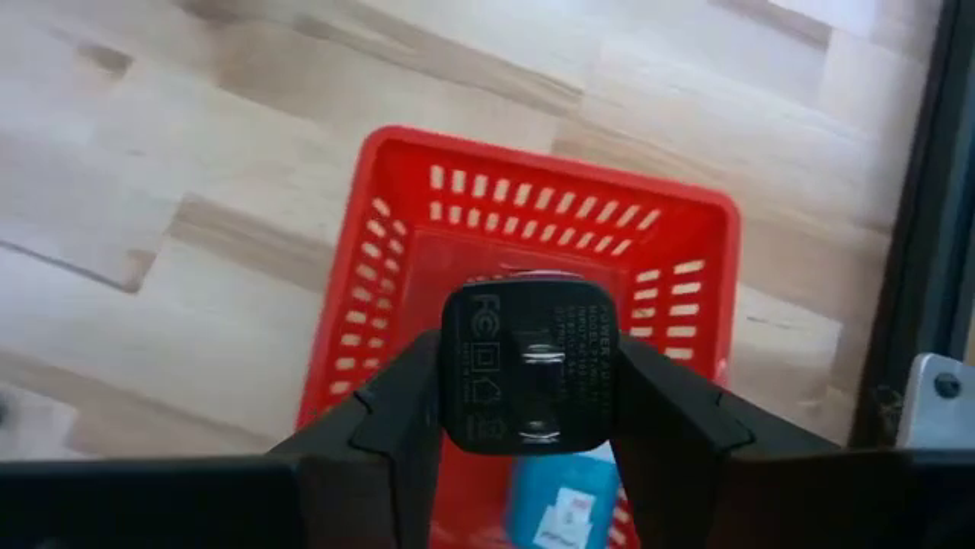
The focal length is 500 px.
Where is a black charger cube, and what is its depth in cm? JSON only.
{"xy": [527, 366], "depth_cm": 9.0}
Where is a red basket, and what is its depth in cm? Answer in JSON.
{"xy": [407, 290], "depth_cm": 19.1}
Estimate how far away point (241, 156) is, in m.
0.198
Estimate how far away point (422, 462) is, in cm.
7.6
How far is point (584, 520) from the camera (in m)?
0.151
